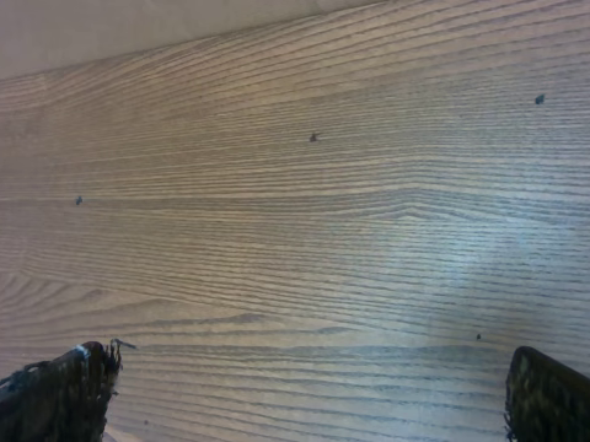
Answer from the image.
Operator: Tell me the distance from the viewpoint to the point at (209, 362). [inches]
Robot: 13.0 inches.
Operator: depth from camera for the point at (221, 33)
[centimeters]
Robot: 38.5 centimeters.
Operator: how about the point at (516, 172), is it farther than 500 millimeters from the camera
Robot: Nope.
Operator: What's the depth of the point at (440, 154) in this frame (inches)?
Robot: 10.6 inches.
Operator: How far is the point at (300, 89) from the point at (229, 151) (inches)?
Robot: 3.3 inches.
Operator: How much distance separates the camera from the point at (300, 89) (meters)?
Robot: 0.332 meters.
